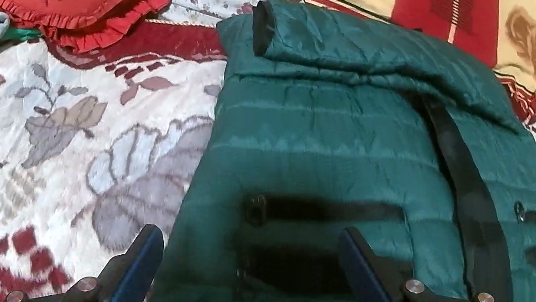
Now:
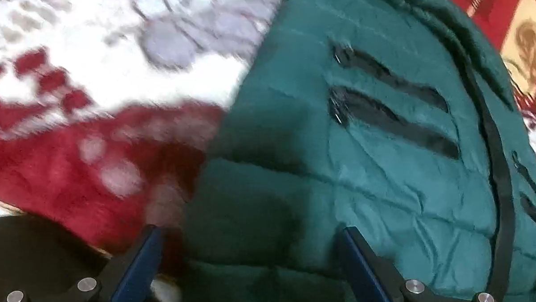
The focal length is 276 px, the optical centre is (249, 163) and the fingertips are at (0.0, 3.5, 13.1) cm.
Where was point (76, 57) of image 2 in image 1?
[53, 239]
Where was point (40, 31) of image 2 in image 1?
[26, 208]
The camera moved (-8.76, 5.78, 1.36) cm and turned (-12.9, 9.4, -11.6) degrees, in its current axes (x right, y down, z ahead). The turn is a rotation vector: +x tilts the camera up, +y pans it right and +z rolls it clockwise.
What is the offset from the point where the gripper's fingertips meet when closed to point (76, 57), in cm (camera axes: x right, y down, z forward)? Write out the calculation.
Match in image 1: (53, 239)
Lens distortion: too large to triangulate
Depth by eye ≈ 14.8 cm
Right of the camera ≈ -11.6 cm
Down from the camera ≈ -7.1 cm
From the fingertips = (right, down, depth) − fingertips = (-11.6, -7.1, 14.8) − (0.0, 3.5, 13.1) = (-11.6, -10.6, 1.7) cm
Would the fingertips close on that exact spot? no
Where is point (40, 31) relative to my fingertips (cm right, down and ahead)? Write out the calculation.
Match in image 1: (26, 208)
Lens distortion: too large to triangulate
Depth by eye ≈ 15.0 cm
Right of the camera ≈ -16.4 cm
Down from the camera ≈ -10.3 cm
From the fingertips = (right, down, depth) − fingertips = (-16.4, -10.3, 15.0) − (0.0, 3.5, 13.1) = (-16.4, -13.8, 1.9) cm
Would the fingertips close on that exact spot? no
